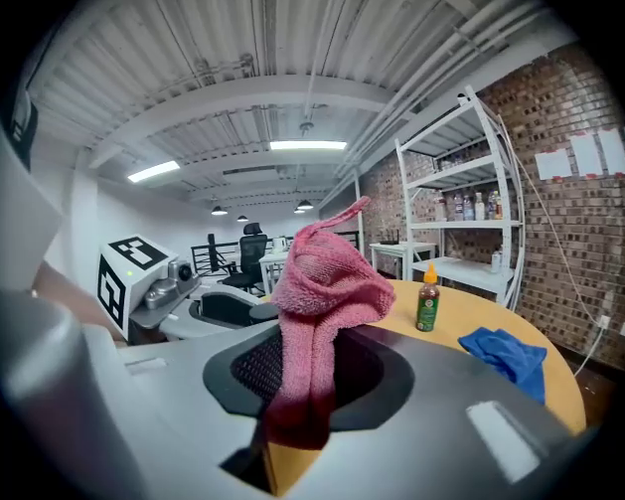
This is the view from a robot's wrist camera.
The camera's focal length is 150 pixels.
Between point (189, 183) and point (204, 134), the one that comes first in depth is point (204, 134).
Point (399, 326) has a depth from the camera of 0.4m.
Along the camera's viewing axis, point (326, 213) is 5.8m out.
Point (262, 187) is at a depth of 4.6m.
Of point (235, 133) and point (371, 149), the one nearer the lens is point (235, 133).
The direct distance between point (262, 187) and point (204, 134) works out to 2.7m.
